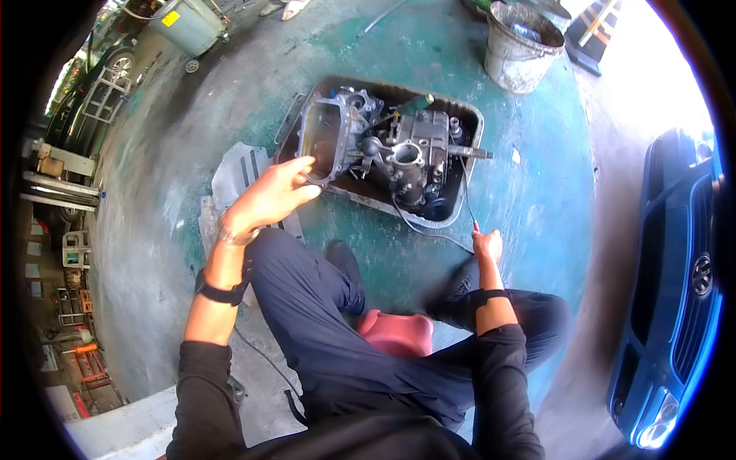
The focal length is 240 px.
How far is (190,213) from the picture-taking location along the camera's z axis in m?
0.932

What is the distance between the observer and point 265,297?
0.378 metres

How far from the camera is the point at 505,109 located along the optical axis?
2.304 feet

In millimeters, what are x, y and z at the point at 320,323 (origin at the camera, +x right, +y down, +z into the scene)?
(-87, 159, 398)

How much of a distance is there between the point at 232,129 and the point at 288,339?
3.352 feet

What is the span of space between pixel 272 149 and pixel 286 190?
740 mm

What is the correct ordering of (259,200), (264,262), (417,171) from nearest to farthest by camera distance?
(259,200) < (264,262) < (417,171)

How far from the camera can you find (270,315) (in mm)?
386

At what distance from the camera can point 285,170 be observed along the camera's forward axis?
0.294 metres

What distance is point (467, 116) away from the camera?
648 mm

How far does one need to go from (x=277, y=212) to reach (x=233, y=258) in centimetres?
8.4

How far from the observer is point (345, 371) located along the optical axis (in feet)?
1.218

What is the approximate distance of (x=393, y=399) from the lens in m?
0.346

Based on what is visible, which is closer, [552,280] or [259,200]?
[259,200]

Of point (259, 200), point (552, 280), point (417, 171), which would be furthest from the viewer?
point (552, 280)

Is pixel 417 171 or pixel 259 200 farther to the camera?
pixel 417 171

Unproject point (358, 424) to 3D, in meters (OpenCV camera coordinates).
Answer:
(-0.014, 0.264, 0.250)

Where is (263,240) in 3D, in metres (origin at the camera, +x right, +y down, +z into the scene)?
(-0.186, 0.009, 0.389)

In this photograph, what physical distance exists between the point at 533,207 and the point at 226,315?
901mm

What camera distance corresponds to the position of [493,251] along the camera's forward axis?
478mm

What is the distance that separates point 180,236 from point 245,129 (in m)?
0.643

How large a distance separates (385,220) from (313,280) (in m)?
0.398
